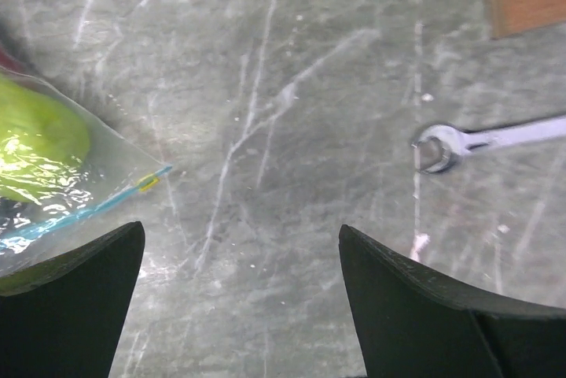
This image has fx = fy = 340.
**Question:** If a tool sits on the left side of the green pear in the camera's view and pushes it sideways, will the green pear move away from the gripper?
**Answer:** no

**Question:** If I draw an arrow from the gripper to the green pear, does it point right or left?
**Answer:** left

